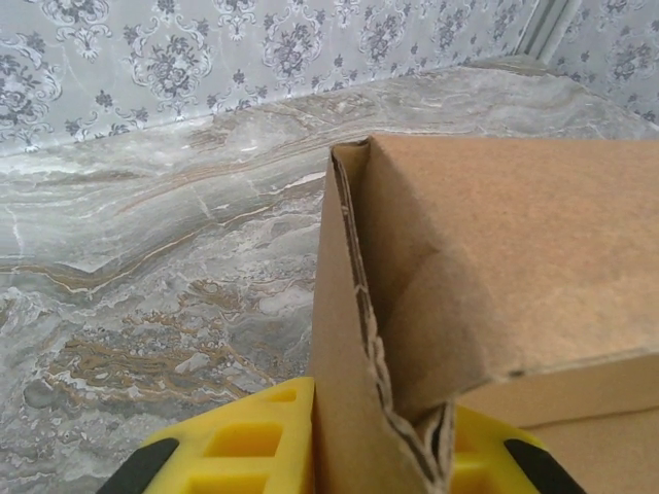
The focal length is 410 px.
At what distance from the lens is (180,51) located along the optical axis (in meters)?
0.32

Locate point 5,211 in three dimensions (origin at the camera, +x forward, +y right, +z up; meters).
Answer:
(0.246, -0.202, 0.022)

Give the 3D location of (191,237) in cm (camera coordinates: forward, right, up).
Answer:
(25.5, -9.1, 0.7)

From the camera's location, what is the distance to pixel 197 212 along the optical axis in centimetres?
27.1

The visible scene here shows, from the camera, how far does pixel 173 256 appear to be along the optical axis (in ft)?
0.80

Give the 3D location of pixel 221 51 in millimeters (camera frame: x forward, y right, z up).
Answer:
(343, -96, 168)

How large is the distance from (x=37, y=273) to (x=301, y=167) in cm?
18.7

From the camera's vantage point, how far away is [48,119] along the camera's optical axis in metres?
0.30

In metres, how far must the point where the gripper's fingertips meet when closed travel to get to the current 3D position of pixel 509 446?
0.04

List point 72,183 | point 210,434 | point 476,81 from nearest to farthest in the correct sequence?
point 210,434, point 72,183, point 476,81

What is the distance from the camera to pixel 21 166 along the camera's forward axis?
0.27m

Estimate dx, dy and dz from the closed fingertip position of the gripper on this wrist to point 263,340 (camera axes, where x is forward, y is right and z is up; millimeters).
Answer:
(124, -40, -15)

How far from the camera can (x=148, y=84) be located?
325 millimetres

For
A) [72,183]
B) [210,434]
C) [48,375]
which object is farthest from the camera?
[72,183]

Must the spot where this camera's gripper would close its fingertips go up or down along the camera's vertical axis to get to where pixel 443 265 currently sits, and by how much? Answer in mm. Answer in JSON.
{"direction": "up", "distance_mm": 32}

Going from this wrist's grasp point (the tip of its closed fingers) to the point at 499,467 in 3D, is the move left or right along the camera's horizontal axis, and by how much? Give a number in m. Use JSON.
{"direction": "right", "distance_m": 0.022}

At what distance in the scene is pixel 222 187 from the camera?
29.1 centimetres

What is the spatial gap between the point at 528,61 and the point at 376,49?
0.26 m

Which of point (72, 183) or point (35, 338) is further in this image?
point (72, 183)

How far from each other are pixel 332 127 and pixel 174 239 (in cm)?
18.3

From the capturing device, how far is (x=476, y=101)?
450 mm

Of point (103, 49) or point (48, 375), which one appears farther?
point (103, 49)

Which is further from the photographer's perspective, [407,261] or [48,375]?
[48,375]

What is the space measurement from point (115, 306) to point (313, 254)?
11.7cm

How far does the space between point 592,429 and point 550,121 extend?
14.51 inches

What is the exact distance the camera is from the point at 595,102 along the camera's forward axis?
50.5 cm

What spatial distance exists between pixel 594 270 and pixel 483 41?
596 millimetres
